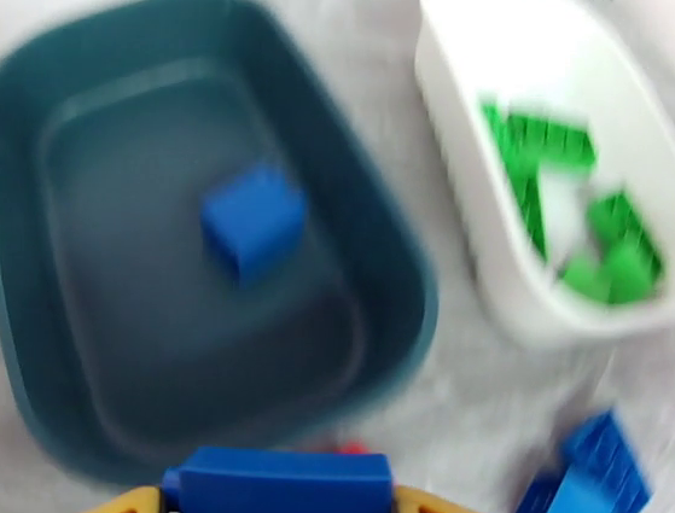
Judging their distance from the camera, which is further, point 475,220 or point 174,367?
point 475,220

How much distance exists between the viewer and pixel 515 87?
0.342 meters

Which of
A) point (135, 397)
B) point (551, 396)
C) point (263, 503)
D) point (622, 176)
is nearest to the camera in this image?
point (263, 503)

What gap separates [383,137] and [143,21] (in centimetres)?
15.9

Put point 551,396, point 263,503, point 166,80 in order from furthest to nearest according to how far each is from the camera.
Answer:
1. point 166,80
2. point 551,396
3. point 263,503

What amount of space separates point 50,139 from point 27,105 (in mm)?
27

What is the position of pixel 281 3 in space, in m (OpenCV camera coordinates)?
(-0.038, -0.192, 0.349)

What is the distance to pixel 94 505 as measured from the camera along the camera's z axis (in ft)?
0.623

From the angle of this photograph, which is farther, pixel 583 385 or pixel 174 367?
pixel 583 385

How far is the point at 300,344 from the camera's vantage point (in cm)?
23.6

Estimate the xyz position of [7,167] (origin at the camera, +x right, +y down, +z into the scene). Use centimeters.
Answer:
(-16.0, -4.5, 20.8)

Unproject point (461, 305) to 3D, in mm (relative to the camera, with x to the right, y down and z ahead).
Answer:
(66, 26, 263)

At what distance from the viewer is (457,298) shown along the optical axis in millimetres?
264

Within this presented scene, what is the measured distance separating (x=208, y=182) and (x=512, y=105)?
0.217m

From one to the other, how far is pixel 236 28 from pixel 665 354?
0.335 meters

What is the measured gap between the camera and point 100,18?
0.776 feet

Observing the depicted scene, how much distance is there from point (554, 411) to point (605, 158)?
0.617ft

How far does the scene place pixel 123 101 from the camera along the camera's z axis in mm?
279

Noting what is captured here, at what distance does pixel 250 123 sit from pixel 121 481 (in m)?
0.209

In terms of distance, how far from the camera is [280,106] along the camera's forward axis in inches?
10.46

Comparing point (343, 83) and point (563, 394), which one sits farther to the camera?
point (343, 83)

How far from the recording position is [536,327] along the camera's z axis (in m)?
0.229

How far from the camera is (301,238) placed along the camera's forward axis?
0.257 m
